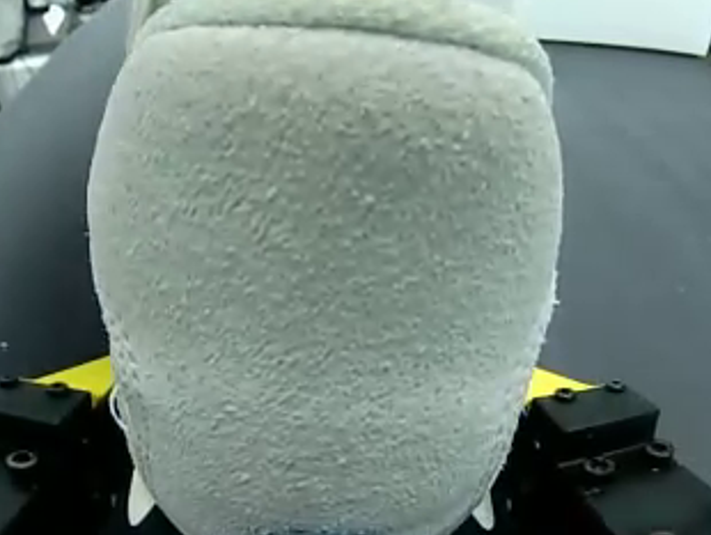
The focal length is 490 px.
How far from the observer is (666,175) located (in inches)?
9.42

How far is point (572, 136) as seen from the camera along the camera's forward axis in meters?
0.261

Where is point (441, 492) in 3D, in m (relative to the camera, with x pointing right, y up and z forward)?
(0.014, -0.035, 0.070)

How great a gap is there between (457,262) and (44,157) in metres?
0.243

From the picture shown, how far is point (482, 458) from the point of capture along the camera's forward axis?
0.070 meters

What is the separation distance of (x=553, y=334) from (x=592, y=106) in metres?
0.211

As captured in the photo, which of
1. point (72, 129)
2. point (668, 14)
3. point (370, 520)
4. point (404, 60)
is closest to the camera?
point (404, 60)

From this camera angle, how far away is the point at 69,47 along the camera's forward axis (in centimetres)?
33.6

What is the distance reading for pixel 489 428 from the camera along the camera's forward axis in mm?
68

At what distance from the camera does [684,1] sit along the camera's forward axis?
1.236 feet

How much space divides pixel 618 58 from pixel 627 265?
306mm

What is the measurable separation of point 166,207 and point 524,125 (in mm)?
43

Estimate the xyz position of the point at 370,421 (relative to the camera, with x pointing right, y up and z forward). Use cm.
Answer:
(0.2, -2.0, 6.2)

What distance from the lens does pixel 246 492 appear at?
6.6 cm

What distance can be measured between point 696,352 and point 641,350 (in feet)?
0.090

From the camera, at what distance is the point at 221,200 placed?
0.052 m

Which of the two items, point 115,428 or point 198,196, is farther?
point 115,428

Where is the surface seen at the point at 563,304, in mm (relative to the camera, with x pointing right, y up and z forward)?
(77, -16, 169)

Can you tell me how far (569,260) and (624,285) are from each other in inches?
1.04

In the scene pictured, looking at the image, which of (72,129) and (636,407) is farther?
(72,129)

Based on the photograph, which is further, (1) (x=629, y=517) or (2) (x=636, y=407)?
(2) (x=636, y=407)

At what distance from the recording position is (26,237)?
17.2 cm

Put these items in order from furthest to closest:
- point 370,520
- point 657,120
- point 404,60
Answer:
point 657,120 → point 370,520 → point 404,60
